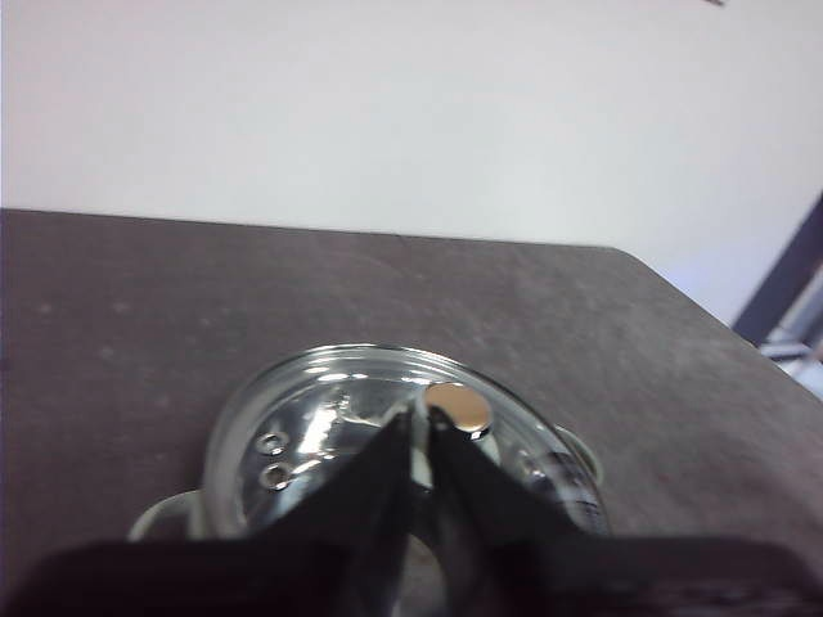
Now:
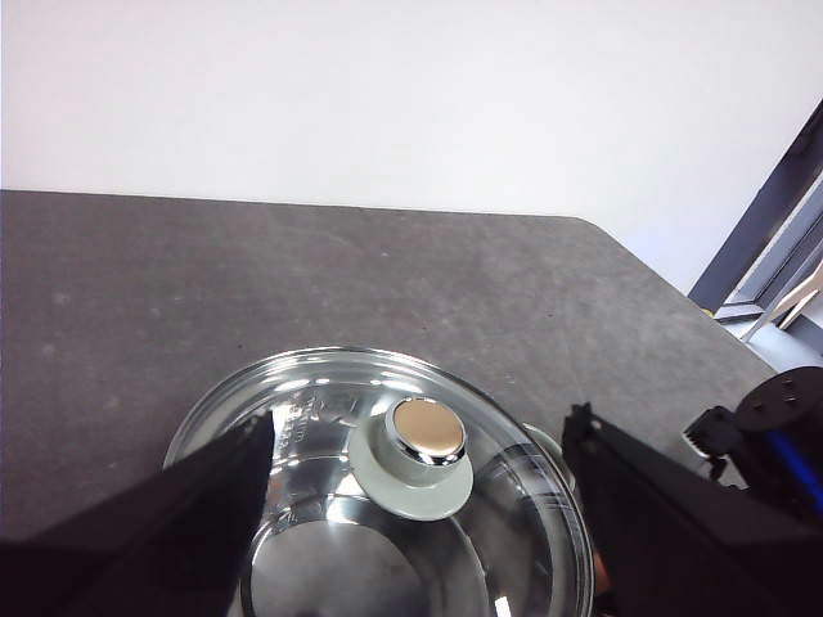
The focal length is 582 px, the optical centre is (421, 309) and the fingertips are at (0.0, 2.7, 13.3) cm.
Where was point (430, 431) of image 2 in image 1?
[457, 410]
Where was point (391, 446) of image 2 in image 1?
[421, 425]
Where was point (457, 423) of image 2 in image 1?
[483, 405]
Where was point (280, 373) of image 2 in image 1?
[318, 366]
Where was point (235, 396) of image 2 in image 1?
[276, 385]
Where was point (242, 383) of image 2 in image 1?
[283, 374]
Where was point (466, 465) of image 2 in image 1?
[492, 447]
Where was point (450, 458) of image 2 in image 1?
[476, 434]
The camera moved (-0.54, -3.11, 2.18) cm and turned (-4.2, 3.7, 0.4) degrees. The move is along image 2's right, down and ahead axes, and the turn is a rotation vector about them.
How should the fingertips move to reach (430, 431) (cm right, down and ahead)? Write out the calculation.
Match in image 1: (457, 410)
Lens distortion: small
Without the rotation = (457, 410) rotated by (4.2, -3.7, -0.4) degrees = (420, 366)
Parallax in y = 366 - 431 = -65 px
Pixels from centre = 366 - 309 = 57 px
Depth = (focal length * move down - pixels from centre * move ahead) / parallax = (582 * (-3.11) - 57 * 2.18) / (-65) = (-1810.02 - 124.26) / (-65) = -1934.28 / (-65) = 29.8 cm
Right of the camera = (x - centre x) * depth / focal length = (430 - 421) * 29.8 / 582 = 0.5 cm
Down from the camera = (y - centre y) * depth / focal length = (431 - 309) * 29.8 / 582 = 6.2 cm
From the fingertips = (right, down, depth) - fingertips = (0.5, 6.2, 29.8) - (0.0, 2.7, 13.3) = (0.5, 3.5, 16.5) cm
Would the fingertips close on that exact spot? no
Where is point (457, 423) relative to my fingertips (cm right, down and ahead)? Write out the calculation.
Match in image 1: (483, 405)
Lens distortion: small
Without the rotation = (483, 405) rotated by (4.2, -3.7, -0.4) degrees = (445, 361)
Parallax in y = 361 - 423 = -62 px
Pixels from centre = 361 - 309 = 52 px
Depth = (focal length * move down - pixels from centre * move ahead) / parallax = (582 * (-3.11) - 52 * 2.18) / (-62) = (-1810.02 - 113.36) / (-62) = -1923.38 / (-62) = 31.0 cm
Right of the camera = (x - centre x) * depth / focal length = (457 - 421) * 31.0 / 582 = 1.9 cm
Down from the camera = (y - centre y) * depth / focal length = (423 - 309) * 31.0 / 582 = 6.1 cm
From the fingertips = (right, down, depth) - fingertips = (1.9, 6.1, 31.0) - (0.0, 2.7, 13.3) = (1.9, 3.4, 17.7) cm
Would the fingertips close on that exact spot? no
